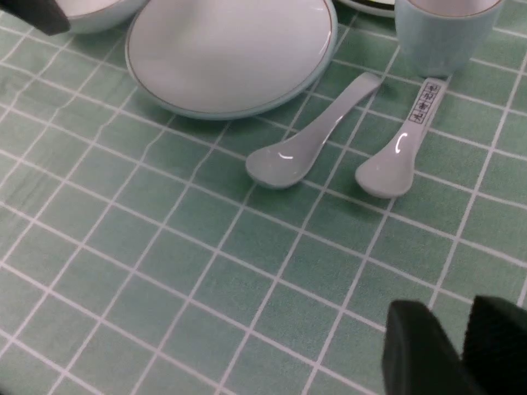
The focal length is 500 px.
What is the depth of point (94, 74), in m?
0.45
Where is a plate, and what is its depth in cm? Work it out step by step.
Position in the image: (228, 56)
Edge pixels: (127, 59), (330, 59)
Size in pixels = 330 - 127 = 203 px
True size: about 17.3 cm
Depth = focal length * true size / size in pixels = 500 * 17.3 / 203 = 42.6 cm
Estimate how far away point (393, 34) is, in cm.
43.2
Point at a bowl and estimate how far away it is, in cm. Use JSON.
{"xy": [96, 17], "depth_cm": 44.5}
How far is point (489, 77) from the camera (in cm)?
39.8
